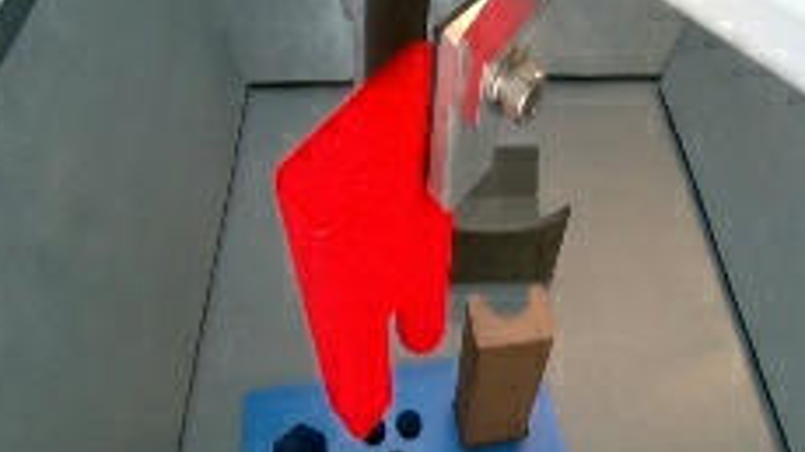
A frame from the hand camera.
the bright red blocky peg tip-to-tip length	0.099 meters
